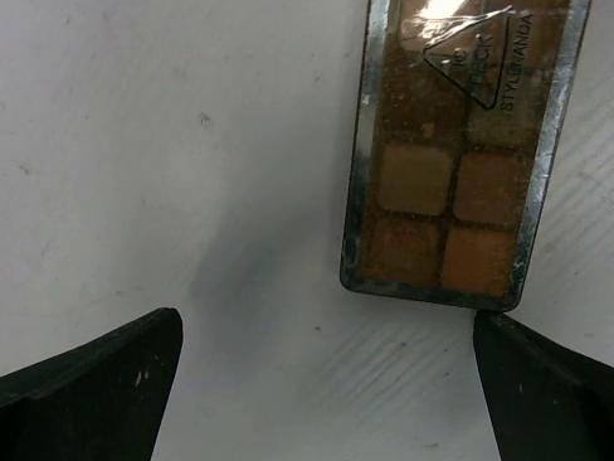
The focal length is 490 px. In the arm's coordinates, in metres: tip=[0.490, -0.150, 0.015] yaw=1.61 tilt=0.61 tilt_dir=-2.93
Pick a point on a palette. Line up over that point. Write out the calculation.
Palette: pixel (472, 47)
Spot straight below the gripper: (330, 311)
Gap right in the image ≈ 0.039 m
Gap up in the image ≈ 0.077 m
Image right, in the arm's axes = (cos(yaw), sin(yaw)) = (cos(1.61), sin(1.61)) = (-0.039, 0.999)
Image up, in the arm's axes = (-sin(yaw), cos(yaw)) = (-0.999, -0.039)
Move = gap right × image right + gap up × image up = 0.039 × (-0.039, 0.999) + 0.077 × (-0.999, -0.039) = (-0.078, 0.036) m
New position = tip + move = (0.490, -0.150) + (-0.078, 0.036) = (0.412, -0.114) m
Length of the move = √((-0.078)² + 0.036²) = 0.086 m
Already lined up (within 0.02 m)? 0.086 ≥ 0.02, so no
